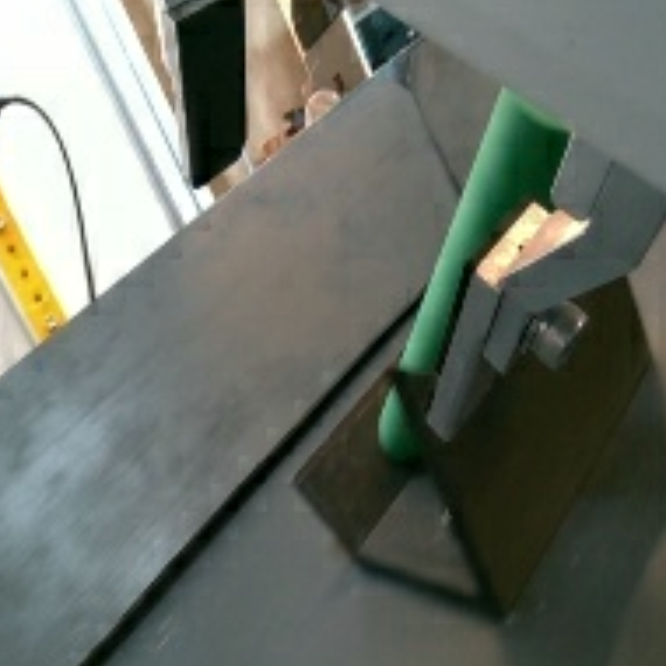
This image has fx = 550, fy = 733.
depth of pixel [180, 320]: 45.1 cm
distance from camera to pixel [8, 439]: 38.5 cm
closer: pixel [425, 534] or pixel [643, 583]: pixel [643, 583]
